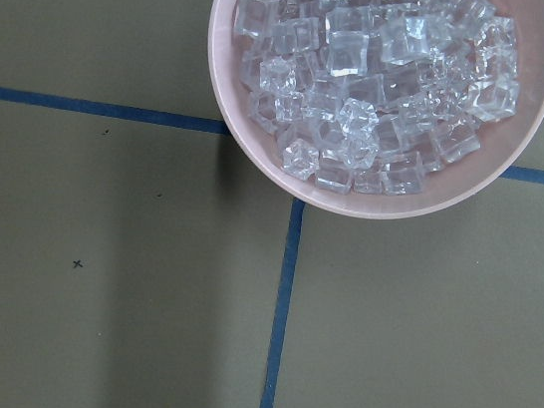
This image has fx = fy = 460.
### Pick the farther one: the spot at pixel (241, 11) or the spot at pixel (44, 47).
The spot at pixel (44, 47)

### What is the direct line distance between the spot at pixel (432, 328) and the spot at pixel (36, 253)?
12.8 in

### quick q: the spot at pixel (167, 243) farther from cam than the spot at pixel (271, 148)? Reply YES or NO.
YES

